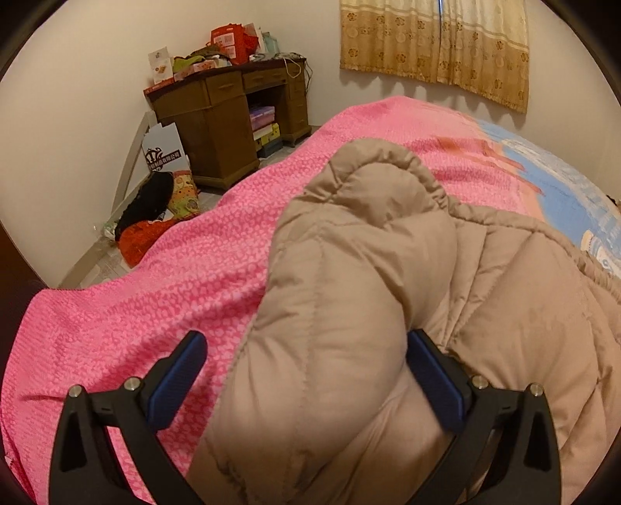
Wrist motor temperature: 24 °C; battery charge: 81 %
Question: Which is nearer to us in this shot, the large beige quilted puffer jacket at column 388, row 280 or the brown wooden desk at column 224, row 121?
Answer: The large beige quilted puffer jacket

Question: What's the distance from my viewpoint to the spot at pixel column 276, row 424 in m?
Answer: Approx. 0.063 m

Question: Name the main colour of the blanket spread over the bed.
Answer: Mostly pink

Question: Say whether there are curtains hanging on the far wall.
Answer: Yes, there are

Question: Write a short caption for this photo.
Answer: A gripper reaches toward a puffy quilted item on a bed in a room with a desk and a curtained window.

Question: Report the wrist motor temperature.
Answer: The wrist motor temperature is 24 °C.

